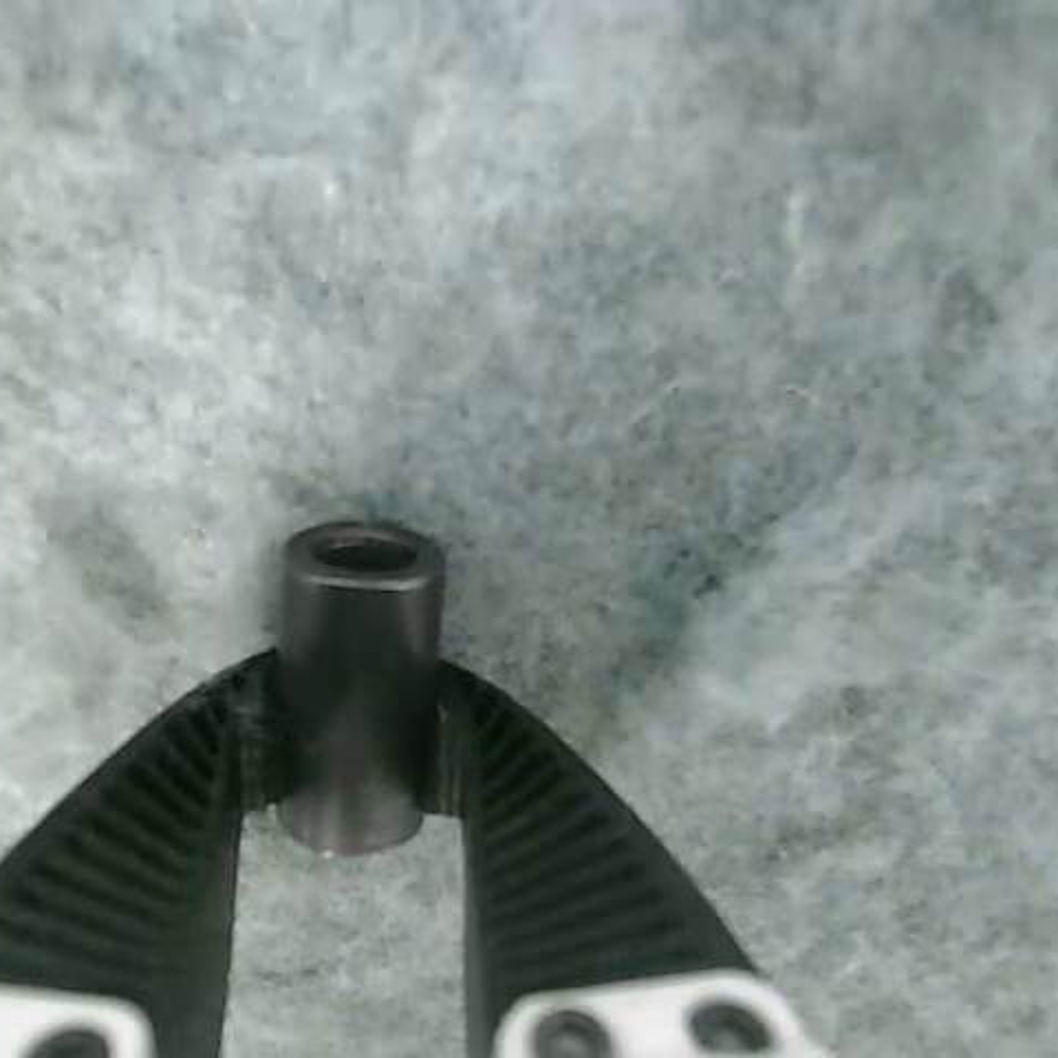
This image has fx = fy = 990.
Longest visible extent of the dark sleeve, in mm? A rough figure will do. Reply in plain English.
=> It comes to about 38 mm.
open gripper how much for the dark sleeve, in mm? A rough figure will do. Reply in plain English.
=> I'd put it at 17 mm.
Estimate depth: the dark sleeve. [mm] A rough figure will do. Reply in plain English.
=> The depth is 104 mm.
